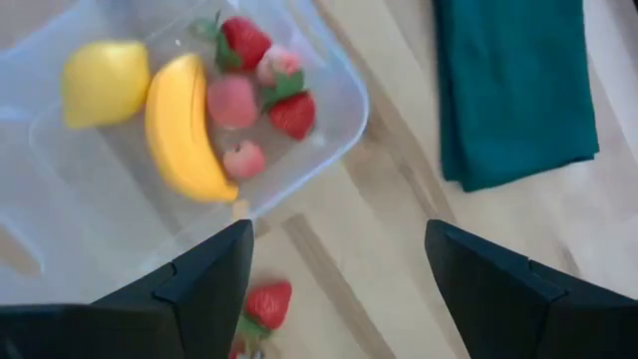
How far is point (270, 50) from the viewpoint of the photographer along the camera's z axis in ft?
0.68

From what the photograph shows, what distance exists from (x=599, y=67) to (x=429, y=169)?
0.552 feet

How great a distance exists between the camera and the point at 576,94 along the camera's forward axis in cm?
25.1

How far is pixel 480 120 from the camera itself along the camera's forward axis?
0.24 m

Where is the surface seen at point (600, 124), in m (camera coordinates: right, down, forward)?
(0.238, -0.046, 0.270)

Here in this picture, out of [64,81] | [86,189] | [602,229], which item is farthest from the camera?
[602,229]

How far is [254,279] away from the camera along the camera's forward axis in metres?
0.24

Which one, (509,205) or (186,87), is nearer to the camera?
(186,87)

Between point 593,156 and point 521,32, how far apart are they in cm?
11.2

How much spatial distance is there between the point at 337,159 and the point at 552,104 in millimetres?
174

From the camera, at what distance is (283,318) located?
23.2cm

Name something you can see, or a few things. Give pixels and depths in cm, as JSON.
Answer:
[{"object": "lemon", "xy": [105, 82], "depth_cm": 18.2}, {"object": "banana", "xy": [184, 126], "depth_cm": 19.5}]

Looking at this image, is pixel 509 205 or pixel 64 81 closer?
pixel 64 81

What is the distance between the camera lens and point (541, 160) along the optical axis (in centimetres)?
24.8

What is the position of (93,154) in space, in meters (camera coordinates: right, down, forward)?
(-0.154, -0.017, 0.221)

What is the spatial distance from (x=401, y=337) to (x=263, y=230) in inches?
5.68

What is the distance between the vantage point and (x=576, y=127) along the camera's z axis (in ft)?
0.82

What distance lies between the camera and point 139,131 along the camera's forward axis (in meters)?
0.22
